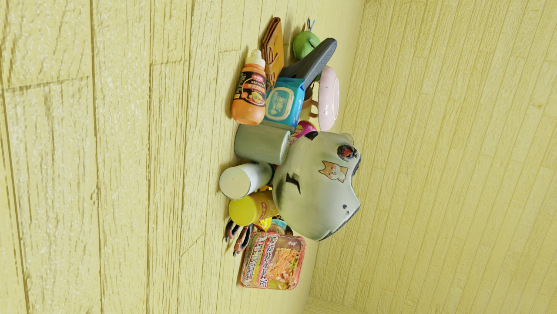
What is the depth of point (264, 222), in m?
1.114
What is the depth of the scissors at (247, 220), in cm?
100.4
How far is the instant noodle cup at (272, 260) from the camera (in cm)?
116.0
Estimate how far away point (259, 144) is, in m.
0.842
